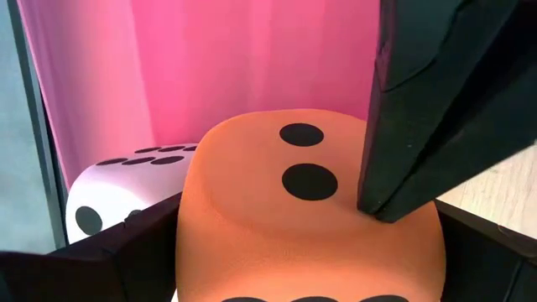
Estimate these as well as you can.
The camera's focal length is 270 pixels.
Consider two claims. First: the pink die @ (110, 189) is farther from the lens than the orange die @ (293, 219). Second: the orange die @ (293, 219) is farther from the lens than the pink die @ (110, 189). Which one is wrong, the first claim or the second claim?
the second claim
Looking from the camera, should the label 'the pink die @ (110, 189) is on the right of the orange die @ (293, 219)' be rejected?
yes
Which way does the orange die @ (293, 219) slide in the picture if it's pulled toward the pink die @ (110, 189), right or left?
left
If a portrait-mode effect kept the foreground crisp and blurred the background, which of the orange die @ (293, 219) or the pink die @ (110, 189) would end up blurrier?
the pink die
